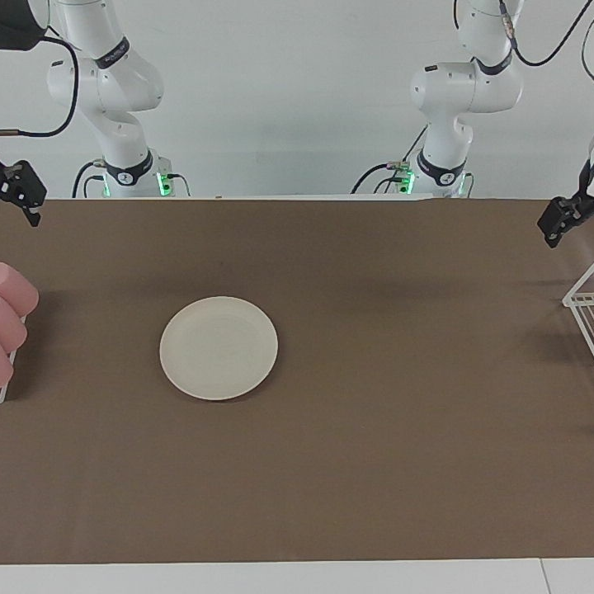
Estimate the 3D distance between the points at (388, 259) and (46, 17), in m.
0.796
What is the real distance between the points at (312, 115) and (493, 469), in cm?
132.6
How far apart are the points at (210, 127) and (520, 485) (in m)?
1.473
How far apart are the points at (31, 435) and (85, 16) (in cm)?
78.9
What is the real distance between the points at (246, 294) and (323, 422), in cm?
32.2
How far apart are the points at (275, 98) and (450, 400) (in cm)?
121.1
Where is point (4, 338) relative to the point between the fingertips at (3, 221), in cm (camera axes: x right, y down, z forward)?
-9.4, 18.1, 17.0
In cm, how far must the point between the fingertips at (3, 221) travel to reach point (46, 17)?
29.1
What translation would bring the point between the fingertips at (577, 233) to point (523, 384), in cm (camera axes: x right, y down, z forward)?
0.9, 26.4, 19.4
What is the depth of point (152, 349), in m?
0.993
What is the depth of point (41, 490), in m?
0.840
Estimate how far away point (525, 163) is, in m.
2.001
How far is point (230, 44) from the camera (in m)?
1.561
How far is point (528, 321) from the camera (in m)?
1.048
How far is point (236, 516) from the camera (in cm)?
82.1
